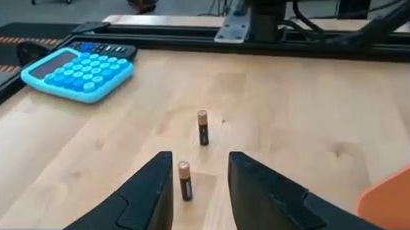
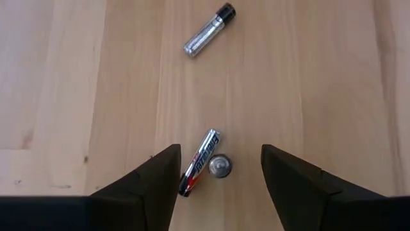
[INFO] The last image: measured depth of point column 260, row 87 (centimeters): 13
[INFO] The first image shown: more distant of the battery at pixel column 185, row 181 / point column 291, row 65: point column 291, row 65
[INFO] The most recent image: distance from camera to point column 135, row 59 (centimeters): 15
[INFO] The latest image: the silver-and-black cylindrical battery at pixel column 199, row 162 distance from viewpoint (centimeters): 12
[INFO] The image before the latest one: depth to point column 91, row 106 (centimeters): 45
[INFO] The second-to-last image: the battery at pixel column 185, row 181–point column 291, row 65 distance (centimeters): 30
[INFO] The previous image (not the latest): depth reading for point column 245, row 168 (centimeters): 9
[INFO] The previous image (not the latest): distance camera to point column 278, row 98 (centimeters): 44
